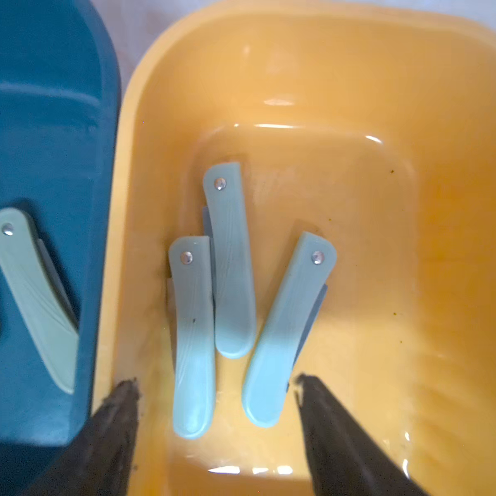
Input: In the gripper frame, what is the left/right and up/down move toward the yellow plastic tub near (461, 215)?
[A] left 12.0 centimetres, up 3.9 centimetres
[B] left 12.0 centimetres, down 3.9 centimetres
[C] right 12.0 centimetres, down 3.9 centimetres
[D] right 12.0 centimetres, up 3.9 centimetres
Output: [D]
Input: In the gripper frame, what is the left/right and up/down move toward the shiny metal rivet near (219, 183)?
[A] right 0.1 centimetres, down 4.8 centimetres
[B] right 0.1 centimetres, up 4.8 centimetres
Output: [B]
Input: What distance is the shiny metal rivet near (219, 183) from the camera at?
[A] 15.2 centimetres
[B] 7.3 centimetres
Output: [A]
